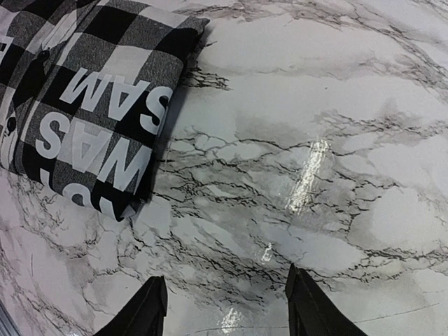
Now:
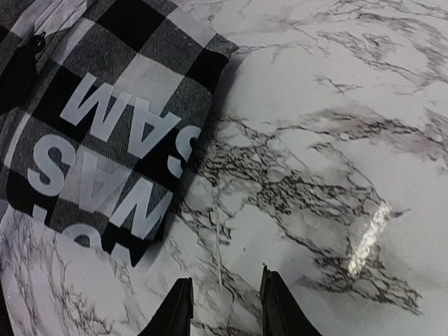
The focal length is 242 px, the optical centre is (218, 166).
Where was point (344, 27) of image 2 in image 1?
out of view
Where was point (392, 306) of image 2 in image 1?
[209, 88]
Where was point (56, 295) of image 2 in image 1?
[13, 184]
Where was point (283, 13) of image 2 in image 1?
out of view
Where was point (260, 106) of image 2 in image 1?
hidden
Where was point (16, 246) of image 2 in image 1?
out of view
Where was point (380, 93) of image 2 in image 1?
out of view
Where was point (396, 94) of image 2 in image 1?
out of view
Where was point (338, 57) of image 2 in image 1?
out of view
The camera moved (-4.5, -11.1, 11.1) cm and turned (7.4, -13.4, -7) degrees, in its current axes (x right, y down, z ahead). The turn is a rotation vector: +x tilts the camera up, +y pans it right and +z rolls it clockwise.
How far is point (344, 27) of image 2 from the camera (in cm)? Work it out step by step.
Same point in image 1: out of view, so can't triangulate
Depth by eye: about 17.1 cm
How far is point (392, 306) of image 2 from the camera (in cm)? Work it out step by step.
Same point in image 1: (209, 88)
Lens distortion: too large to triangulate
Depth by eye: about 8.8 cm
